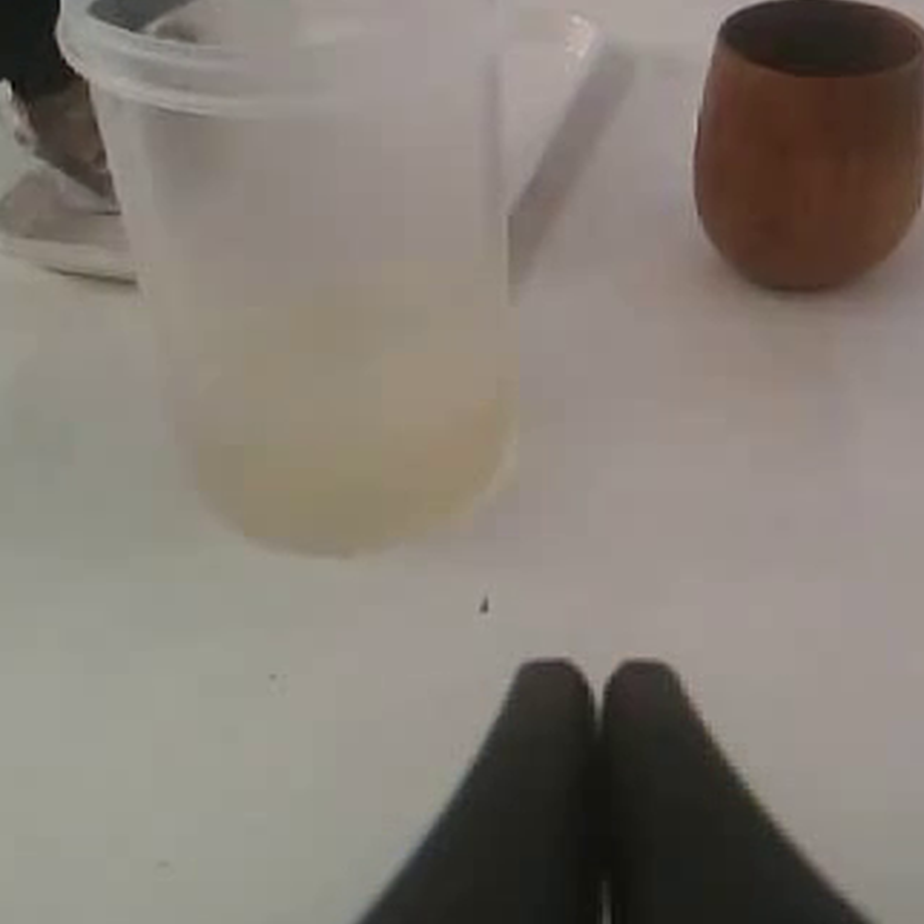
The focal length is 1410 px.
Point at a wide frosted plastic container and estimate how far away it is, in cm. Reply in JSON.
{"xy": [294, 61], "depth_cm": 27.9}
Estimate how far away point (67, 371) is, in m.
0.44
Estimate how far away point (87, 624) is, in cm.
35.1
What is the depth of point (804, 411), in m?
0.42
